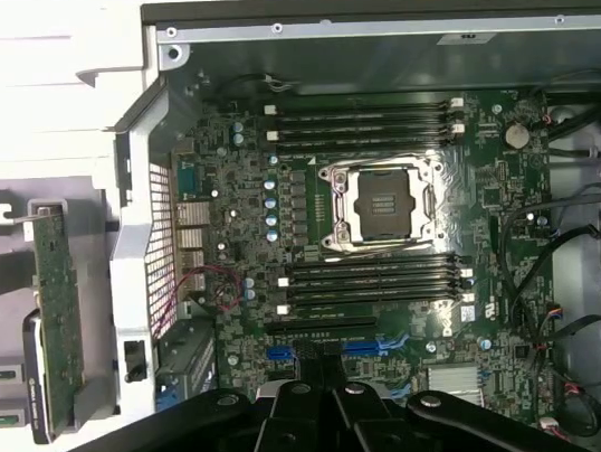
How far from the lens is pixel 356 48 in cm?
23.7

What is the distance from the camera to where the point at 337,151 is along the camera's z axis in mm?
358

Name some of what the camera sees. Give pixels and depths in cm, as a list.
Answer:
- ram (58, 305): 31.7 cm

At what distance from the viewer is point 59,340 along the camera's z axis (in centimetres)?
31.7

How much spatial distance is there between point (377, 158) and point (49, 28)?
296 mm

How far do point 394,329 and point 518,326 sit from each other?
10.2 centimetres

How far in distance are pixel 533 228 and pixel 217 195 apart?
0.263m

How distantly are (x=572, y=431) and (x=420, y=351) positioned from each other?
0.479 feet

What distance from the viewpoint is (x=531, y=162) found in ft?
1.198

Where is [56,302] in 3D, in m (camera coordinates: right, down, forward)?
(-0.175, 0.055, 0.313)

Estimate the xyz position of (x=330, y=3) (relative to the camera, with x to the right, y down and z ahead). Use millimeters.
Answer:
(14, -106, 208)

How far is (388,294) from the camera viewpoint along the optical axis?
36.4 centimetres

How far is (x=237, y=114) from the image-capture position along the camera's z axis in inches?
13.96

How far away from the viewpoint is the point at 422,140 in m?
0.358

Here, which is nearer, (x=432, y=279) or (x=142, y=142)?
(x=142, y=142)

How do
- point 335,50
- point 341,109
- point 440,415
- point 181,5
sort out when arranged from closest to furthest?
point 440,415, point 181,5, point 335,50, point 341,109

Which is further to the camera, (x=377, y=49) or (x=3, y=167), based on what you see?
(x=3, y=167)

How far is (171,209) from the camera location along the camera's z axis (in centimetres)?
32.4
